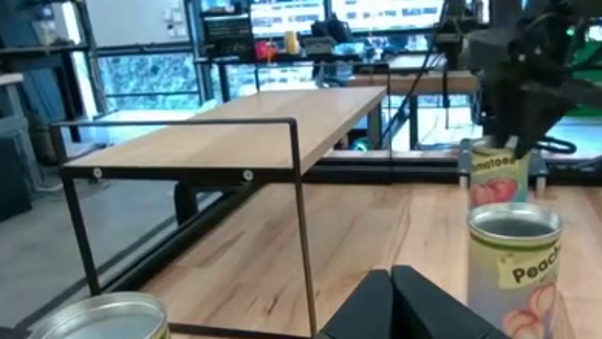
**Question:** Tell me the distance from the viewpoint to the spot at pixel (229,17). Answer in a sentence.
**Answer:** The estimated depth of the spot at pixel (229,17) from the camera is 440.0 centimeters.

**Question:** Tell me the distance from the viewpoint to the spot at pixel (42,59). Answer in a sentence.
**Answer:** The estimated depth of the spot at pixel (42,59) from the camera is 392.6 centimeters.

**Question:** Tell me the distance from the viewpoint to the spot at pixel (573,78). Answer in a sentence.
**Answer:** The estimated depth of the spot at pixel (573,78) from the camera is 46.6 centimeters.

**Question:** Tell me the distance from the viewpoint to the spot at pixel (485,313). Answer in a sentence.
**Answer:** The estimated depth of the spot at pixel (485,313) from the camera is 35.4 centimeters.

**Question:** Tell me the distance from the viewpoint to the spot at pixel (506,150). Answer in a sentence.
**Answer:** The estimated depth of the spot at pixel (506,150) from the camera is 53.5 centimeters.

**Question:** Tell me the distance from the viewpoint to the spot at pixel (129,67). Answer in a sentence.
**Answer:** The estimated depth of the spot at pixel (129,67) from the camera is 495.1 centimeters.

